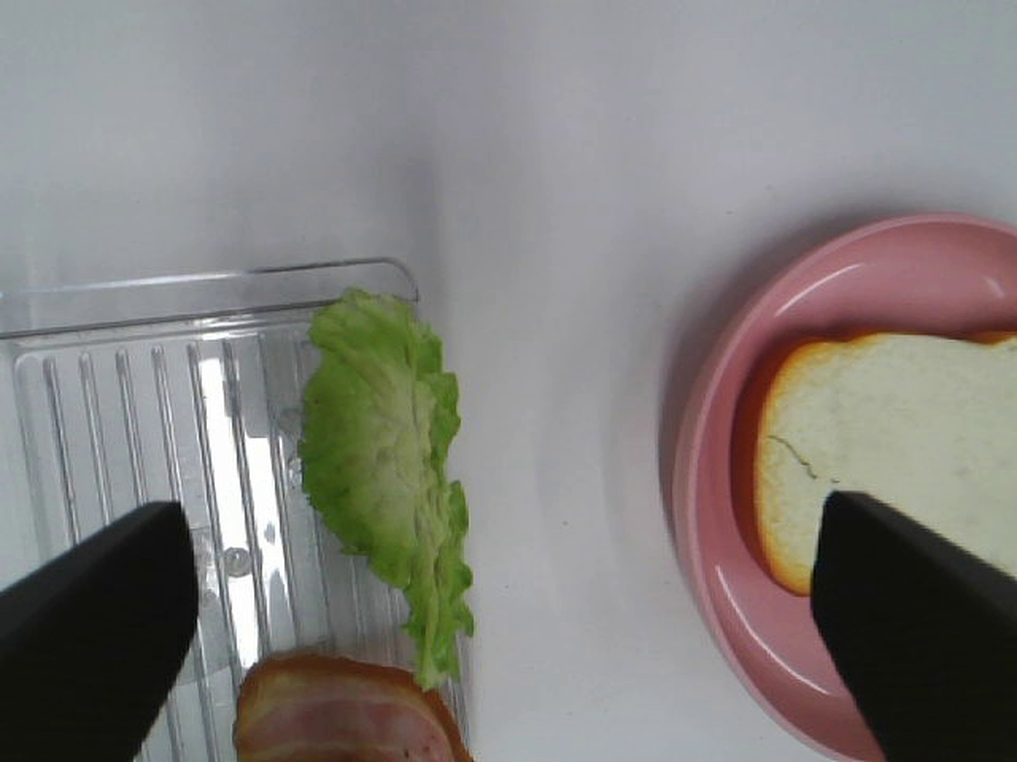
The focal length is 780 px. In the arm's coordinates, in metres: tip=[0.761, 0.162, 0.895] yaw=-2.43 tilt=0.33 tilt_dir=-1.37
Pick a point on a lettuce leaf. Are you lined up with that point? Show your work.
Lettuce leaf: pixel (378, 397)
Spot straight below the gripper: (447, 449)
Offset right in the picture ≈ -0.015 m
Offset up in the picture ≈ 0.005 m
Picture right, in the arm's axes = (cos(yaw), sin(yaw)) = (cos(-2.43), sin(-2.43)) = (-0.757, -0.653)
Picture up, in the arm's axes = (-sin(yaw), cos(yaw)) = (0.653, -0.757)
Move = offset right × picture right + offset up × picture up = -0.015 × (-0.757, -0.653) + 0.005 × (0.653, -0.757) = (0.015, 0.006) m
Goal = tip + move = (0.761, 0.162) + (0.015, 0.006) = (0.776, 0.168) m
Distance to move = √(0.015² + 0.006²) = 0.016 m
Lined up (within 0.02 m)? 0.016 < 0.02, so yes
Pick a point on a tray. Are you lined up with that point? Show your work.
Tray: pixel (156, 388)
Spot straight below the gripper: (447, 449)
Offset right in the picture ≈ -0.088 m
Offset up in the picture ≈ 0.005 m
Picture right, in the arm's axes = (cos(yaw), sin(yaw)) = (cos(-2.43), sin(-2.43)) = (-0.757, -0.653)
Picture up, in the arm's axes = (-sin(yaw), cos(yaw)) = (0.653, -0.757)
Move = offset right × picture right + offset up × picture up = -0.088 × (-0.757, -0.653) + 0.005 × (0.653, -0.757) = (0.070, 0.054) m
Goal = tip + move = (0.761, 0.162) + (0.070, 0.054) = (0.831, 0.216) m
Distance to move = √(0.070² + 0.054²) = 0.088 m
Lined up (within 0.02 m)? 0.088 ≥ 0.02, so no
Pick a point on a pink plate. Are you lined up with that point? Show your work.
Pink plate: pixel (933, 273)
Spot straight below the gripper: (447, 449)
Offset right in the picture ≈ 0.201 m
Offset up in the picture ≈ 0.048 m
Picture right, in the arm's axes = (cos(yaw), sin(yaw)) = (cos(-2.43), sin(-2.43)) = (-0.757, -0.653)
Picture up, in the arm's axes = (-sin(yaw), cos(yaw)) = (0.653, -0.757)
Move = offset right × picture right + offset up × picture up = 0.201 × (-0.757, -0.653) + 0.048 × (0.653, -0.757) = (-0.121, -0.168) m
Goal = tip + move = (0.761, 0.162) + (-0.121, -0.168) = (0.640, -0.006) m
Distance to move = √((-0.121)² + (-0.168)²) = 0.207 m
Lined up (within 0.02 m)? 0.207 ≥ 0.02, so no
